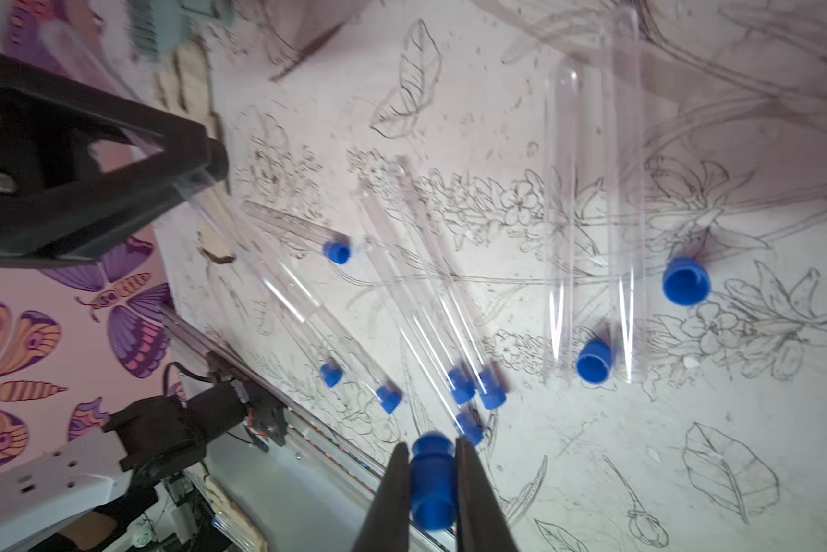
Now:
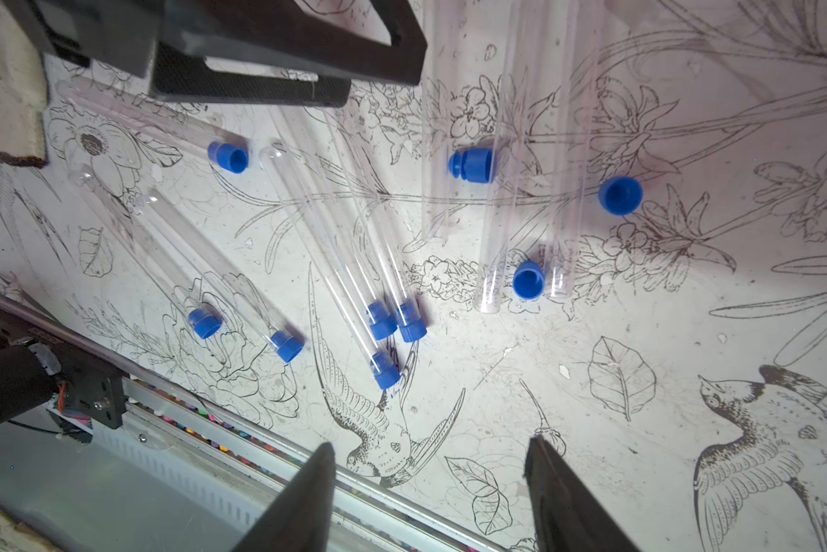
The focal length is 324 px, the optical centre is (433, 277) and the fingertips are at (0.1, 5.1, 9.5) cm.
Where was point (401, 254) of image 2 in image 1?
[474, 327]
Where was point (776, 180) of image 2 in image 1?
out of view
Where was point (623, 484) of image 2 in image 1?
out of view
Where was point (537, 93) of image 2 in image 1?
[583, 179]
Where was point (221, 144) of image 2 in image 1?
[331, 243]
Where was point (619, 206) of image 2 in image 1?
[683, 293]
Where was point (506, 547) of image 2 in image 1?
out of view
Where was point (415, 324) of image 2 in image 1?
[494, 391]
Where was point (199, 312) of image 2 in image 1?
[326, 366]
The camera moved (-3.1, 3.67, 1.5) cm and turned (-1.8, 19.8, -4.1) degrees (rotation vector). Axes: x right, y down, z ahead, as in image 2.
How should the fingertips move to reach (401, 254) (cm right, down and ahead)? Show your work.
Match in image 1: (474, 327)
Lens distortion: small, but non-square pixels can throw off triangulation
Estimated depth: about 19.9 cm
Right of the camera = (x - centre x) * depth / focal length = (401 - 433) * 19.9 / 324 = -2.0 cm
Down from the camera = (y - centre y) * depth / focal length = (254 - 277) * 19.9 / 324 = -1.4 cm
From the fingertips = (right, down, depth) - fingertips = (-2.0, -1.4, 19.9) - (0.1, 5.1, 9.5) = (-2.1, -6.5, 10.4) cm
Between the fingers? no
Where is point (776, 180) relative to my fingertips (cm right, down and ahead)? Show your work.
Match in image 1: out of view, so can't triangulate
Estimated depth: about 13.8 cm
Right of the camera: about 14.7 cm
Down from the camera: about -3.8 cm
From the fingertips = (right, down, depth) - fingertips = (14.7, -3.8, 13.8) - (0.1, 5.1, 9.5) = (14.6, -8.9, 4.3) cm
Between the fingers? no
